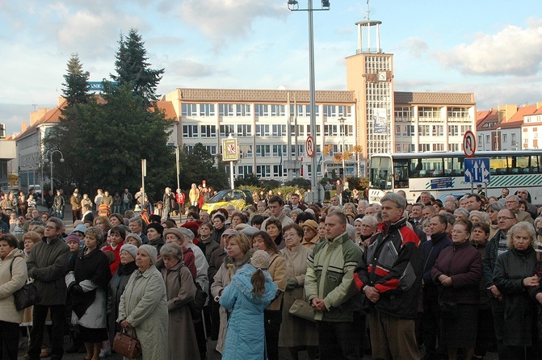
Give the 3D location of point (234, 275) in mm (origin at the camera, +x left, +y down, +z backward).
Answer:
(363, 957, -6892)

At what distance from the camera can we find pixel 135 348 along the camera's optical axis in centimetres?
713

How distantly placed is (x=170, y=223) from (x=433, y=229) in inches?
179

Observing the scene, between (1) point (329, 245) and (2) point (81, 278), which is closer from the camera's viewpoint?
(1) point (329, 245)

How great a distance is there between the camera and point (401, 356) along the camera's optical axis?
6597 millimetres

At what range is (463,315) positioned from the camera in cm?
807

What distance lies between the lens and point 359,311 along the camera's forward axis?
729 centimetres

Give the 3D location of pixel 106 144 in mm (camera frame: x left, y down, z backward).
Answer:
(12667, -2763, -53136)

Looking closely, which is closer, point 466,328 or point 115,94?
point 466,328

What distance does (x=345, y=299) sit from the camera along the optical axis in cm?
696

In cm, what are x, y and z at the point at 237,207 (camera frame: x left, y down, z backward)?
(166, 136, -3455)

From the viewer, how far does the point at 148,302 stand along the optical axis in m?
7.12

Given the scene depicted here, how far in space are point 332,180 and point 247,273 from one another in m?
64.3

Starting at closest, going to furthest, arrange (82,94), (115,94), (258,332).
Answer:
(258,332), (115,94), (82,94)

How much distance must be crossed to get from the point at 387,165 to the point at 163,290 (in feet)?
115

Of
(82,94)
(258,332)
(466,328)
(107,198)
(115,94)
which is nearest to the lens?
(258,332)

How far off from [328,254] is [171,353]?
220cm

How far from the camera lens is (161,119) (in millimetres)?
56636

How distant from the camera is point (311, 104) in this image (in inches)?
1013

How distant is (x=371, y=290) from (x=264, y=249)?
1.63m

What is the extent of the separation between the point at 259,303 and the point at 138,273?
150 centimetres

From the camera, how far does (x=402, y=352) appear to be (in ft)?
21.6
